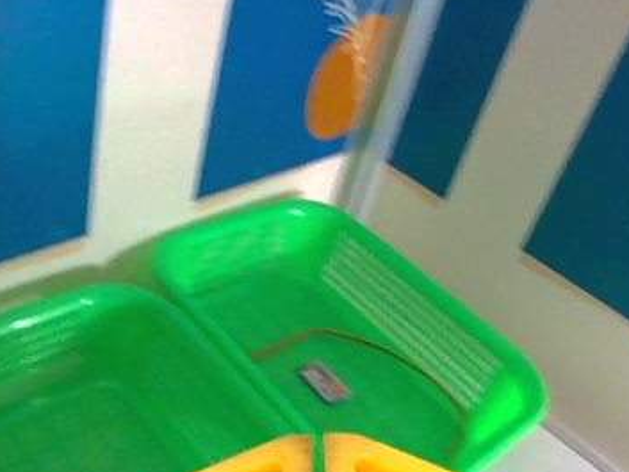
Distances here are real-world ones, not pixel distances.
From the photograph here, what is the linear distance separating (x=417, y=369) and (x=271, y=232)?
0.749ft

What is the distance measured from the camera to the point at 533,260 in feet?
2.685

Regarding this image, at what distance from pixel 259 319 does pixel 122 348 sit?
180 millimetres

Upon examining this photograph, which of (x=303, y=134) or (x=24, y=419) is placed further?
(x=303, y=134)

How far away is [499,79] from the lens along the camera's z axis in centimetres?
78.0

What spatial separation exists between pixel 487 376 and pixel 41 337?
436 millimetres

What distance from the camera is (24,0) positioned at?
47.6 centimetres

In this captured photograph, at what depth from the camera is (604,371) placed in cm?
79.6

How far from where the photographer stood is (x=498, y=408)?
705mm

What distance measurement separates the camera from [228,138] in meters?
0.723

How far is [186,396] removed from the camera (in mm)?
629

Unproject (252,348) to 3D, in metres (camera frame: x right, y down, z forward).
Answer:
(-0.067, 0.120, 0.757)

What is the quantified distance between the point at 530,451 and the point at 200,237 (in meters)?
0.414

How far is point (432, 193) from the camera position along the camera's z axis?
885 millimetres

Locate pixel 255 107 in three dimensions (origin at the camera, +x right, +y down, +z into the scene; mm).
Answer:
(-61, -134, 726)

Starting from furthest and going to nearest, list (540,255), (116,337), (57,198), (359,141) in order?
(359,141), (540,255), (116,337), (57,198)

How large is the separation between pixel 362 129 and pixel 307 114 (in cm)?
11.6

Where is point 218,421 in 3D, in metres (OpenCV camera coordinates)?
(-0.083, 0.159, 0.608)

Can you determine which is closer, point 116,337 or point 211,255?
point 116,337

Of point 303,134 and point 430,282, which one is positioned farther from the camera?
point 303,134

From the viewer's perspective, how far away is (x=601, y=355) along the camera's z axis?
794mm

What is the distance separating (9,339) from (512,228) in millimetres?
550

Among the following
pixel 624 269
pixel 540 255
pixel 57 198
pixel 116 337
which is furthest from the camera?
pixel 540 255
